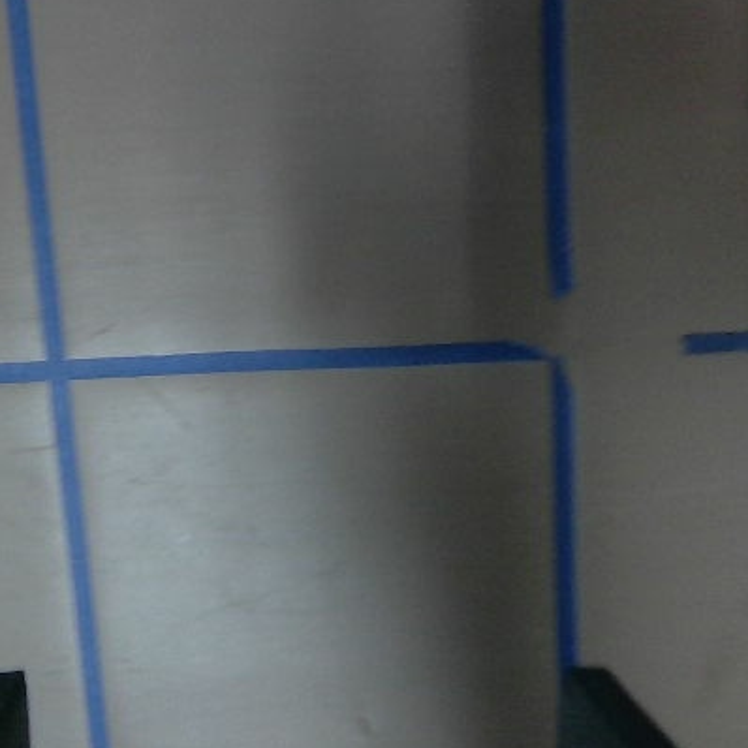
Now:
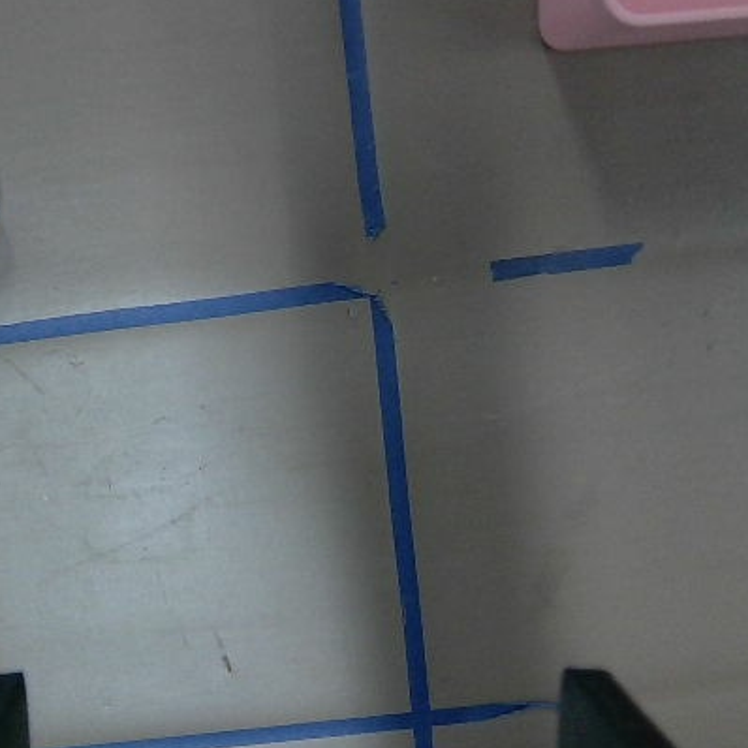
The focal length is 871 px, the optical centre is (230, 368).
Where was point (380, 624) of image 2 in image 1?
[526, 702]
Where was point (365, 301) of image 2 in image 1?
[544, 364]
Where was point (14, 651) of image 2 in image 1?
[139, 695]
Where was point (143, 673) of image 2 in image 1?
[267, 730]
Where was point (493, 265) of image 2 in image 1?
[687, 338]
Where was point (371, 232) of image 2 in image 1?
[556, 292]
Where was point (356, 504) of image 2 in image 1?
[514, 574]
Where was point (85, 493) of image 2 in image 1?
[224, 539]
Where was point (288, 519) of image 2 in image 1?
[439, 584]
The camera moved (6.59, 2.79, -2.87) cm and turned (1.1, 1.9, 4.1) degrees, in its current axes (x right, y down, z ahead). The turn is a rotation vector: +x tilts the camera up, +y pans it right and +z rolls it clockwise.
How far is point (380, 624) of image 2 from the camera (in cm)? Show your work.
Match in image 1: (526, 702)
Lens distortion: small
With the camera's turn undone = (526, 702) rotated by (-1.1, -1.9, -4.1) degrees = (520, 696)
Disparity in x = 520 − 380 = 140 px
Pixels from centre = 520 − 230 = 290 px
Depth = (focal length × move right − pixels from centre × move ahead) / disparity = (871 × 6.59 − 290 × (-2.87)) / 140 = (5739.89 − (-832.3)) / 140 = 6572.19 / 140 = 46.9 cm
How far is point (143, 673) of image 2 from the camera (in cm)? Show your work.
Match in image 1: (267, 730)
Lens distortion: small
With the camera's turn undone = (267, 730) rotated by (-1.1, -1.9, -4.1) degrees = (265, 747)
Disparity in x = 265 − 143 = 122 px
Pixels from centre = 265 − 230 = 35 px
Depth = (focal length × move right − pixels from centre × move ahead) / disparity = (871 × 6.59 − 35 × (-2.87)) / 122 = (5739.89 − (-100.45)) / 122 = 5840.34 / 122 = 47.9 cm
